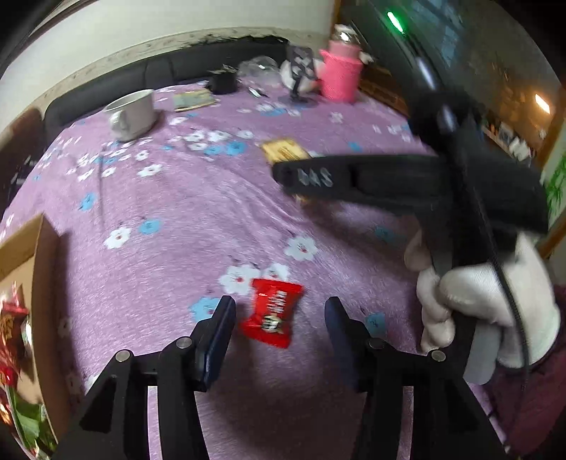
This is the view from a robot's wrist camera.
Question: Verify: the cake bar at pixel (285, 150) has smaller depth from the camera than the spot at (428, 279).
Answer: No.

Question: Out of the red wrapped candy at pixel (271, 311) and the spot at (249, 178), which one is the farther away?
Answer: spot at (249, 178)

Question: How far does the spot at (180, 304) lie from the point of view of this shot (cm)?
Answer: 12.8

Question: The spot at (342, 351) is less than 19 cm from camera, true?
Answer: Yes.

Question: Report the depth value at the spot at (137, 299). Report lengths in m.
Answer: 0.124

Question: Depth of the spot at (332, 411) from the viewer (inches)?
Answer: 3.8

